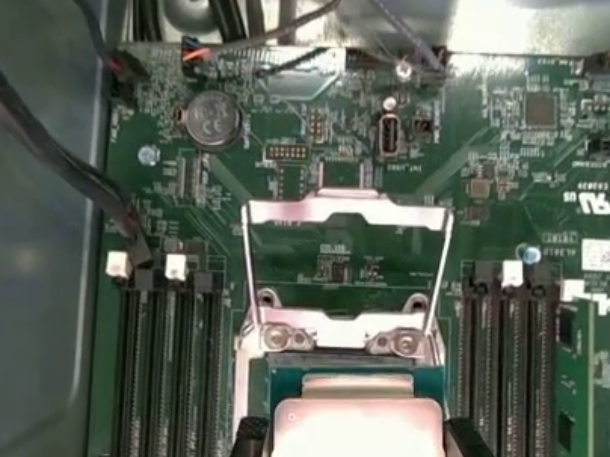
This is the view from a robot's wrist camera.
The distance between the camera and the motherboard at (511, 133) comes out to 21.9 cm.
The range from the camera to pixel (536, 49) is 23.3 cm.
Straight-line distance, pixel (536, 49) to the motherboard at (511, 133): 4.3 cm.
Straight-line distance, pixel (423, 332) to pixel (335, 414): 7.7 cm.
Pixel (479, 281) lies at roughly 20.3 cm from the camera.
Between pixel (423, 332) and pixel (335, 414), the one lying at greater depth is pixel (423, 332).
